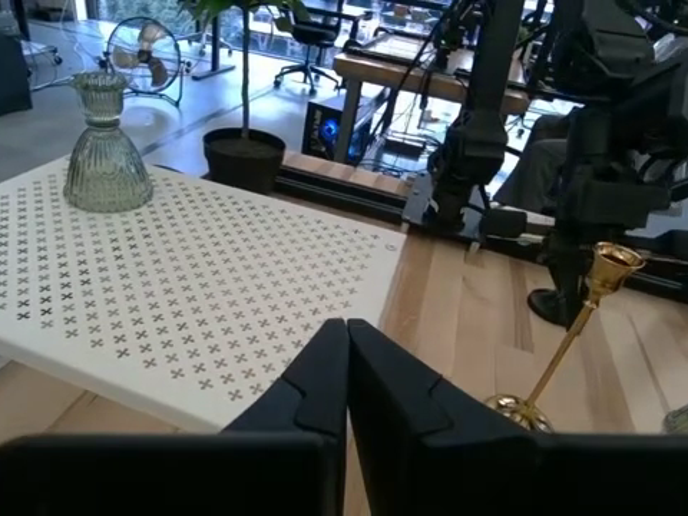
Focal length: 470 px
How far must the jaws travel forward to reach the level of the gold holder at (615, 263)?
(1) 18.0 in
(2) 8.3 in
(2) 8.3 in
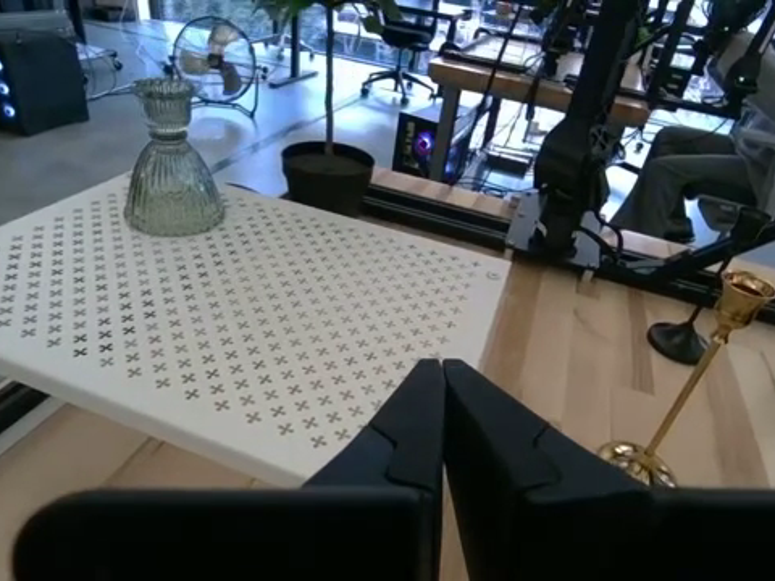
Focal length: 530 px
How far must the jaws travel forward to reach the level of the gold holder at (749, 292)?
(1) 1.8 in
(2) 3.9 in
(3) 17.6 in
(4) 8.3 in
(4) 8.3 in
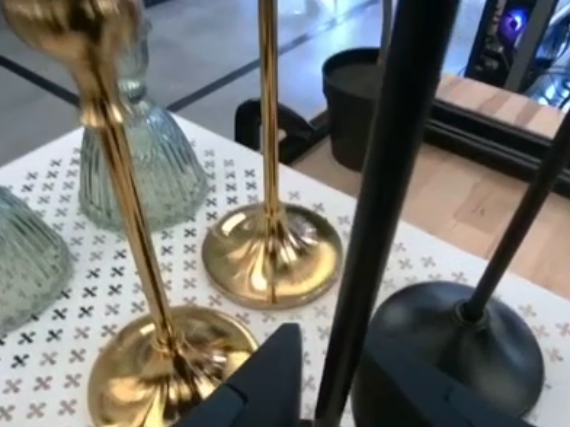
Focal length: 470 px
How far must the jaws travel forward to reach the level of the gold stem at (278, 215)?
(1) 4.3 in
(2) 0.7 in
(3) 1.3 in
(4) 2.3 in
(1) 4.3 in
